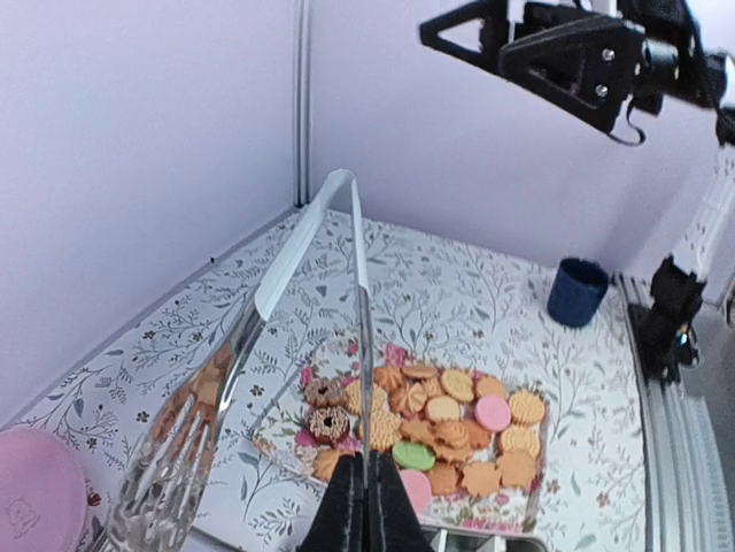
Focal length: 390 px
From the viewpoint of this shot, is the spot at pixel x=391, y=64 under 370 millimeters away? No.
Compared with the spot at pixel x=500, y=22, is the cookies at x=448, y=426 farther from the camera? Yes.
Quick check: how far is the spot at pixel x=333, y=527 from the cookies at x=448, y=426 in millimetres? 340 millimeters.
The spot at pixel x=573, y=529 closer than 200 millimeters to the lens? No.
